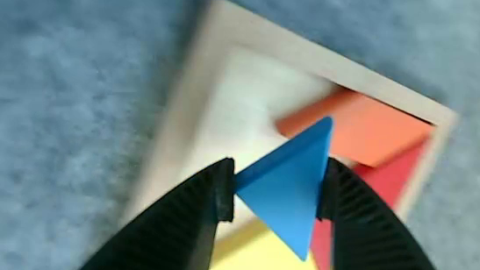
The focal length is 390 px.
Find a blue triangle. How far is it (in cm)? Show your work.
Location: (279, 185)
Opposite edges: (239, 172), (318, 189)
Apparent size = √((318 - 239)² + (189 - 172)²) = 81 px
Real size ≈ 2.3 cm
Distance = focal length × real size / apparent size = 390 × 2.3 / 81 = 11.1 cm
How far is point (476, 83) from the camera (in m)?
0.194
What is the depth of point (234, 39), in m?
0.121
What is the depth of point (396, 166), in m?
0.170
